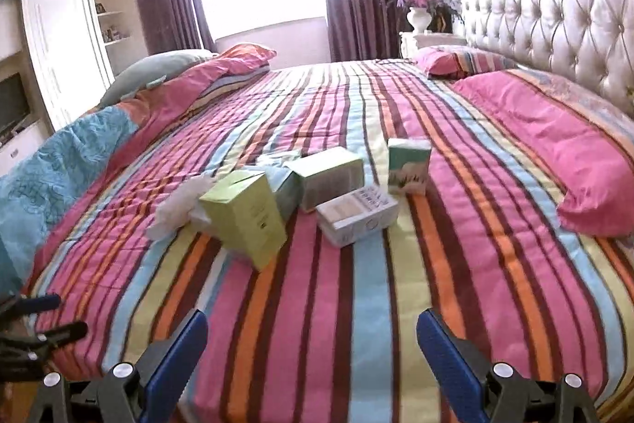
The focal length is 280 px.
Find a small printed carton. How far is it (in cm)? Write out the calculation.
Position in the image: (359, 212)
Edges: (322, 229), (393, 199)
Size in the image = √((393 - 322)² + (229 - 199)²) = 77 px
Physical size ≈ 8.3 cm
Distance = focal length · physical size / size in the image = 280 · 8.3 / 77 = 30.2 cm
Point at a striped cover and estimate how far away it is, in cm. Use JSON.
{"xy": [313, 378], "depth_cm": 19.6}
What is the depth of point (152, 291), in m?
0.281
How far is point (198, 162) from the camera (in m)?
0.525
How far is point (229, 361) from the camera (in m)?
0.214
